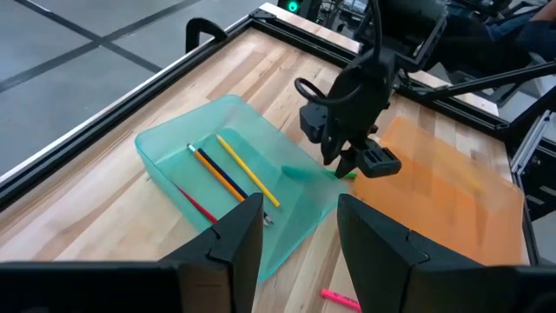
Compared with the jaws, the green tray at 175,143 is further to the left in the image.
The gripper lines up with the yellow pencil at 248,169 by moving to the left.
